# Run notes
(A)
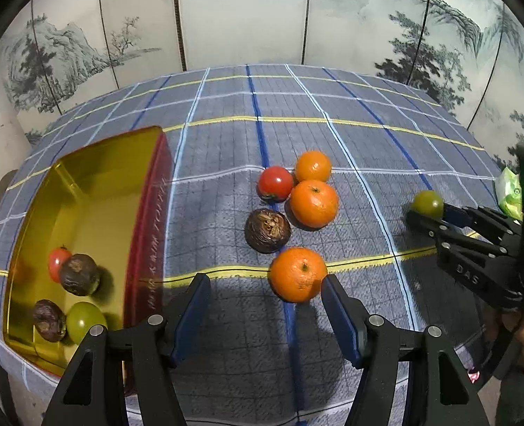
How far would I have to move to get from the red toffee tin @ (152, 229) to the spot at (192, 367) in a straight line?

4.1 inches

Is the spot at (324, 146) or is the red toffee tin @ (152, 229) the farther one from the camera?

the spot at (324, 146)

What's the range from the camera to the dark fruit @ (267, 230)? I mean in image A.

6.1 inches

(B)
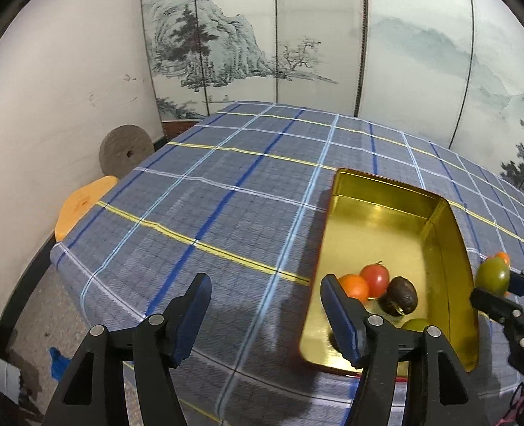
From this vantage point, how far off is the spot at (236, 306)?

7.4 inches

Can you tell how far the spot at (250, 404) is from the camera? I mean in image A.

3.7 inches

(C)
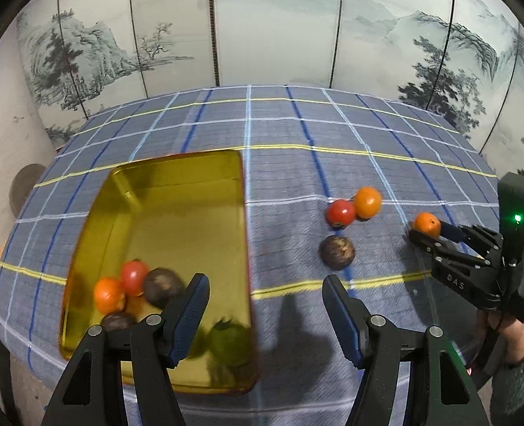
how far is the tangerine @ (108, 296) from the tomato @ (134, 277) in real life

1.2 inches

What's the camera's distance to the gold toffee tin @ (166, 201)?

9.9 inches

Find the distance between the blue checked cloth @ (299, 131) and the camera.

14.0 inches

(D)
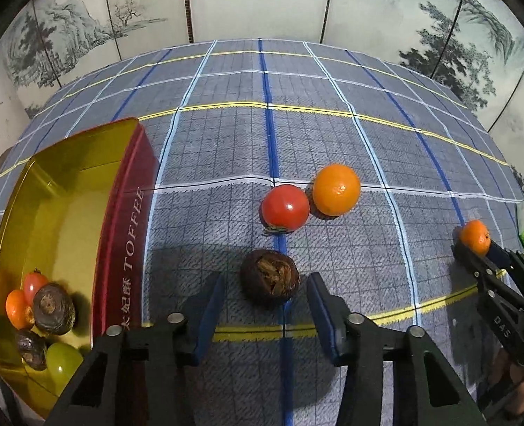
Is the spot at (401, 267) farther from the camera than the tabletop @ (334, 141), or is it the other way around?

the tabletop @ (334, 141)

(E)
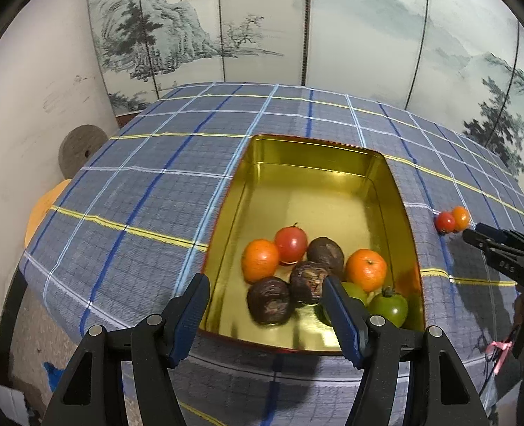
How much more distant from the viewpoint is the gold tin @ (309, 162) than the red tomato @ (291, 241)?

3.9 inches

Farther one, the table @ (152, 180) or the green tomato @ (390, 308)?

the table

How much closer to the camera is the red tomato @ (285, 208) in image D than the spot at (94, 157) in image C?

8.1 inches

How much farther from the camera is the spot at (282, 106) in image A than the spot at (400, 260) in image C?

4.4 inches

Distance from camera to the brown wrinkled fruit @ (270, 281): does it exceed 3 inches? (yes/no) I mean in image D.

yes

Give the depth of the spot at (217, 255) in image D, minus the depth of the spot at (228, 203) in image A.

-2.1 inches

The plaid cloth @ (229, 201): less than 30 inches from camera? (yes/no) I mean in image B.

yes

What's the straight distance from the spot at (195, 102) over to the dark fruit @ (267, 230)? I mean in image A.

11.7 inches

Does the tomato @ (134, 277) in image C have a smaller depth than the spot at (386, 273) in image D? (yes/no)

no

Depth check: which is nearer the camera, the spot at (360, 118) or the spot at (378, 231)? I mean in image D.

the spot at (378, 231)

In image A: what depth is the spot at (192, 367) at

4.3 inches

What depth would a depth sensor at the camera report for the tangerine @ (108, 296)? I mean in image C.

5.6 inches

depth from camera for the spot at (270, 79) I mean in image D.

10.2 inches

